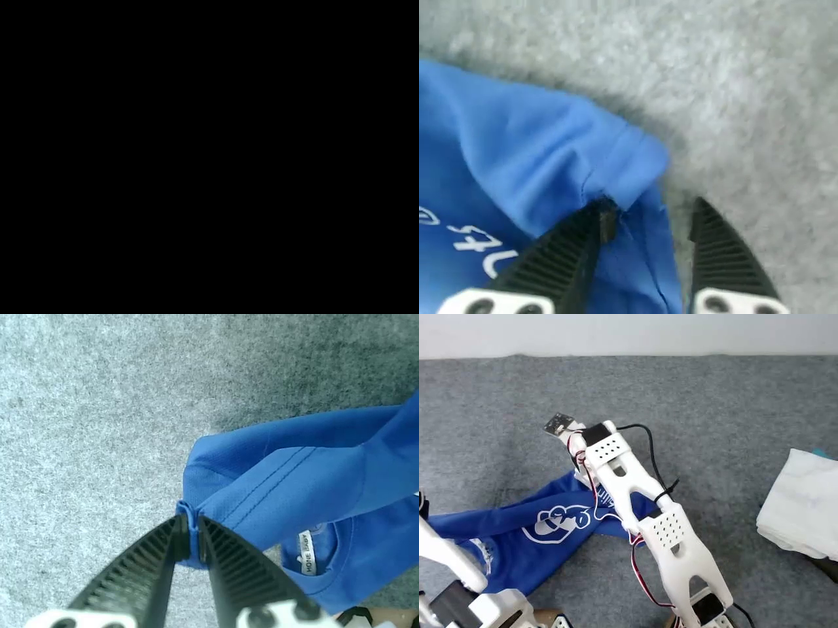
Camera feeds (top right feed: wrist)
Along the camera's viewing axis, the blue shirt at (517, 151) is 11 cm out.
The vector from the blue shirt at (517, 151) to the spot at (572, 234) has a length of 4 cm.
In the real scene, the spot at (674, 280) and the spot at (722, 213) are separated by 3 cm, point to point.
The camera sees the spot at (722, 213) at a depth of 13 cm.
